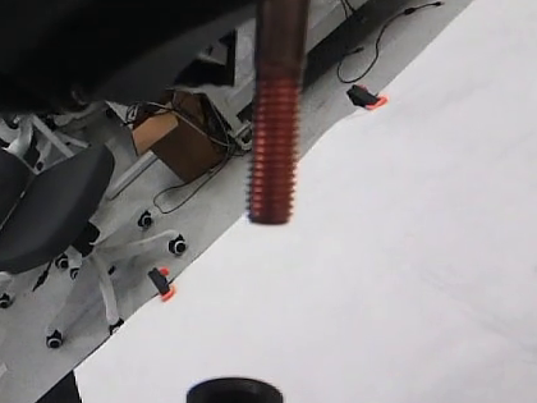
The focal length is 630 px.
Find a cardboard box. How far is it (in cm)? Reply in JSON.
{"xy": [188, 152], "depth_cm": 255.1}
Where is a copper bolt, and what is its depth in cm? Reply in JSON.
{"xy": [279, 54], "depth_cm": 10.0}
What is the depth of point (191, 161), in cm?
258.4
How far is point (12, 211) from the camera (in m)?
2.38
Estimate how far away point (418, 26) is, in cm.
230.9
